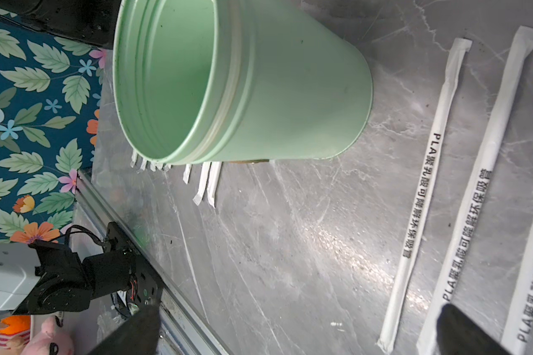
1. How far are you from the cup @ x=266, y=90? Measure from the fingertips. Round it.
around 9 centimeters
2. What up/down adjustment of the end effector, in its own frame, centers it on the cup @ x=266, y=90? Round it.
5 centimeters up
